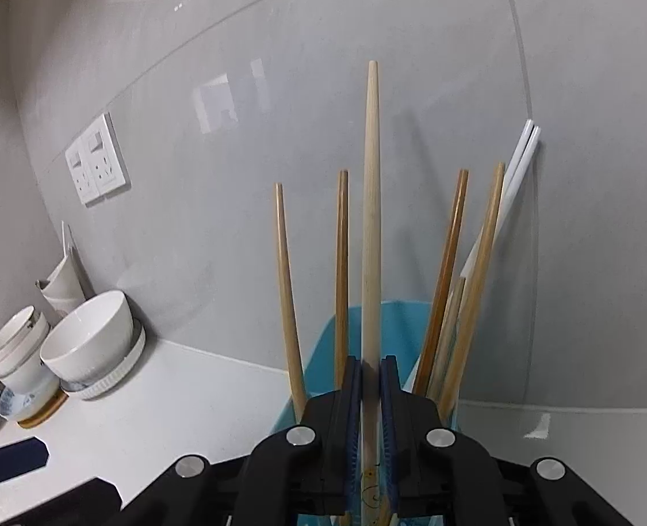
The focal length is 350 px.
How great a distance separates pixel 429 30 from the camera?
154 millimetres

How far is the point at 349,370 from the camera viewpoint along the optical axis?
111 mm

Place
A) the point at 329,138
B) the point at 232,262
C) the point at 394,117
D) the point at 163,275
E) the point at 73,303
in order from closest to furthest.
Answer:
the point at 394,117, the point at 329,138, the point at 232,262, the point at 163,275, the point at 73,303

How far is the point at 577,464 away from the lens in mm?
180

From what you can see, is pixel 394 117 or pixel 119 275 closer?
pixel 394 117

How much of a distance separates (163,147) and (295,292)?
18.6 cm

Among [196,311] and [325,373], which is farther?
[196,311]

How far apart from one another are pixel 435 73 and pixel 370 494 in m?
0.201

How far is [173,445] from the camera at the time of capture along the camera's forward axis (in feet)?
1.049

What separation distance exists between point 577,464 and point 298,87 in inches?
13.06

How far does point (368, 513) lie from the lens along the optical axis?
110 mm

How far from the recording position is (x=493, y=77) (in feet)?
0.495

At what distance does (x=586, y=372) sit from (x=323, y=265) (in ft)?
0.725

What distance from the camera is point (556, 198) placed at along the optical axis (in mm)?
164

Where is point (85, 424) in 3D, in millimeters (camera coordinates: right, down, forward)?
(-349, 218, 382)

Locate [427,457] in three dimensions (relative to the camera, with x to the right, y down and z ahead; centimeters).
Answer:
(2.3, 4.5, 7.1)

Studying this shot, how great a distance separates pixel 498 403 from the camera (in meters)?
0.257

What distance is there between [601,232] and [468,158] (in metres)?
0.090

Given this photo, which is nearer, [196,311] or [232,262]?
[232,262]

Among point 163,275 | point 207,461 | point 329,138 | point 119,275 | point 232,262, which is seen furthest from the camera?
point 119,275

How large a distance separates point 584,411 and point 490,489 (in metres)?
0.252

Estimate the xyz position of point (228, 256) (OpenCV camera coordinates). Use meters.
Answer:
(-0.090, -0.006, 0.327)

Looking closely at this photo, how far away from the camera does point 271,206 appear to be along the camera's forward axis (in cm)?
27.0
